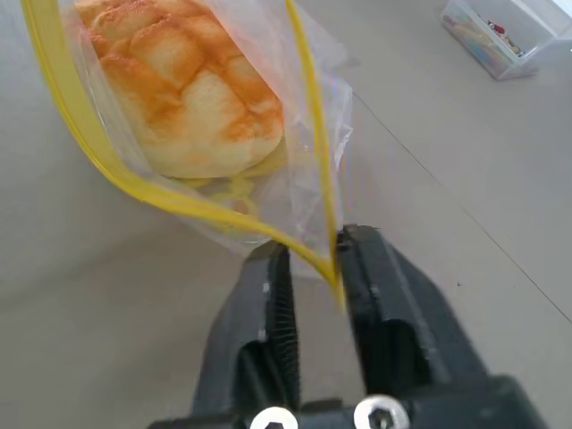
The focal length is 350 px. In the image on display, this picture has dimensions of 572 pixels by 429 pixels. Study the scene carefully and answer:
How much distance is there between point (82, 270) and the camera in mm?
136

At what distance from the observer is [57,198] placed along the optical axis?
14.6cm

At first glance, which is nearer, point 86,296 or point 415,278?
point 415,278

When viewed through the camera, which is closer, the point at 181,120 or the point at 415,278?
the point at 415,278

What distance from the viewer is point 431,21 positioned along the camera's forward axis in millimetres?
356

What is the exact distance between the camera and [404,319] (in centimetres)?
6.2

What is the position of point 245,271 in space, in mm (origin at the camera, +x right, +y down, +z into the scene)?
(-9, 13, 82)

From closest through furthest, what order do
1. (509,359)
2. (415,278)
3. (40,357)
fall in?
(415,278) → (40,357) → (509,359)

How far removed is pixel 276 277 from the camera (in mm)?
77

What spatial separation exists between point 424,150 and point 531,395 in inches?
5.76

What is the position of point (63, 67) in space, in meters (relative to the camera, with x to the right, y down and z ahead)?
(-0.066, -0.044, 0.105)

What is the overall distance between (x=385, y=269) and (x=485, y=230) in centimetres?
18.3

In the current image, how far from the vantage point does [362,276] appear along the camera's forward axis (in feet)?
0.234

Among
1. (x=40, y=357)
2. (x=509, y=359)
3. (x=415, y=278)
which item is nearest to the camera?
(x=415, y=278)

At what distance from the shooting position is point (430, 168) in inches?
8.87

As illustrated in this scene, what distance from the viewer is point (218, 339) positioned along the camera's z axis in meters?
0.068

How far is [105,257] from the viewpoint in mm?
141

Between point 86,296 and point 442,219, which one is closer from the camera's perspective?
point 86,296

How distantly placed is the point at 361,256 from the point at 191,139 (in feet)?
0.288

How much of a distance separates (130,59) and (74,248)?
76 mm

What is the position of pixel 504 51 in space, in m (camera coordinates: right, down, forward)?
(0.211, -0.155, 0.333)

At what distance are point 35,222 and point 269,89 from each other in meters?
0.108

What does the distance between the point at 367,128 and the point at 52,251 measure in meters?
0.179
